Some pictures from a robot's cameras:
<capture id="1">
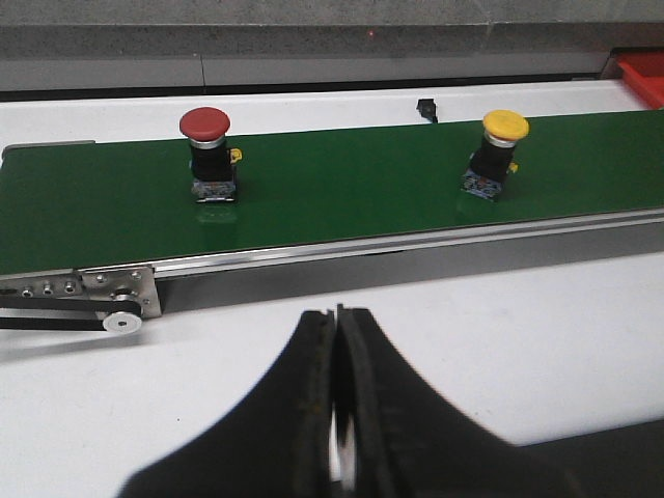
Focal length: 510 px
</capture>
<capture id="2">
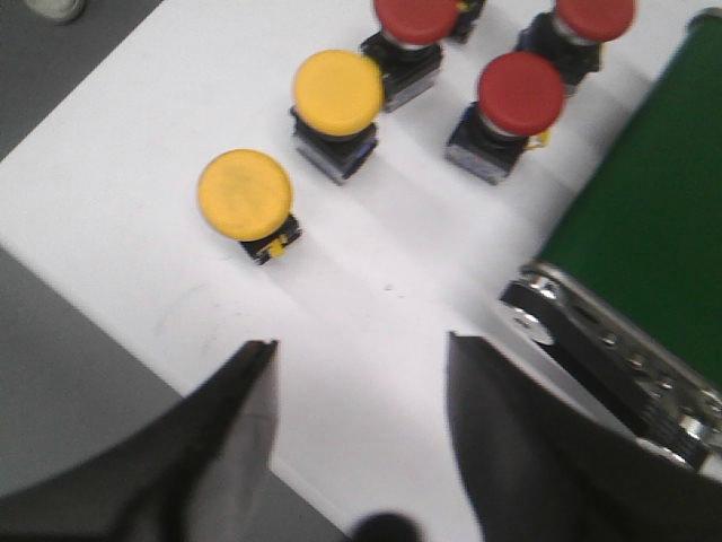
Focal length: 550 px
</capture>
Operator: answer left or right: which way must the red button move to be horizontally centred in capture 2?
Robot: Left.
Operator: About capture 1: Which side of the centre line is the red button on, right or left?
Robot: Left.
